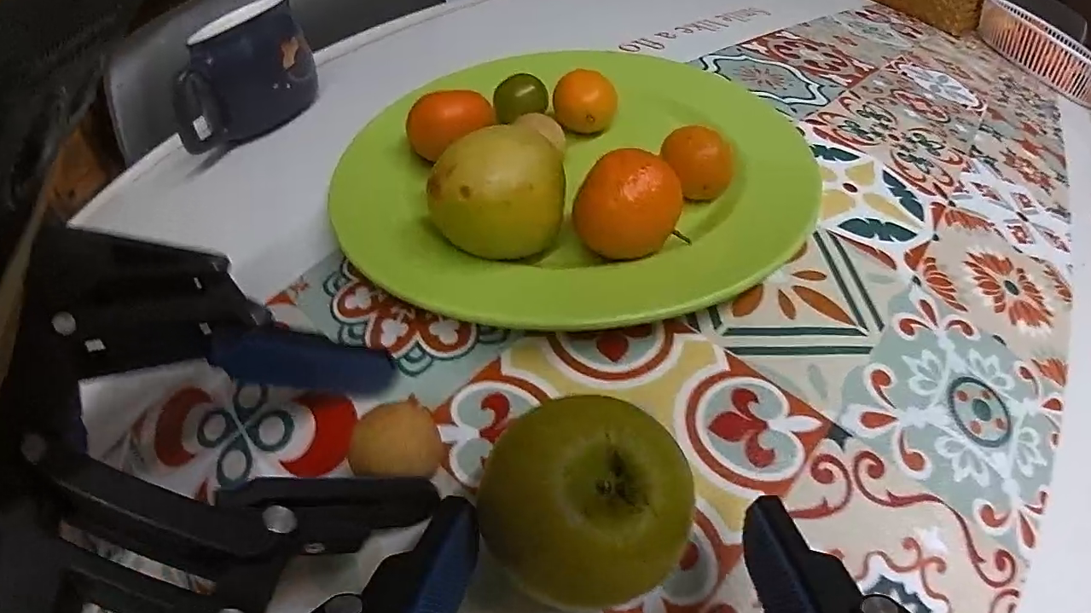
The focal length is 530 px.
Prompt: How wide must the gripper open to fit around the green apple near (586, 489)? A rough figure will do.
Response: The green apple near (586, 489) is approximately 5cm in width.

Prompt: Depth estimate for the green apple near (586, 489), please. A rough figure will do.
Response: Relative to the camera, the green apple near (586, 489) sits at a depth of 10cm.

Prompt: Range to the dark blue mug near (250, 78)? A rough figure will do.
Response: The dark blue mug near (250, 78) sits 24cm from the camera.

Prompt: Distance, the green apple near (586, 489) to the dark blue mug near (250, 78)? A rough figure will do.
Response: The real-world distance between the green apple near (586, 489) and the dark blue mug near (250, 78) is approximately 33cm.

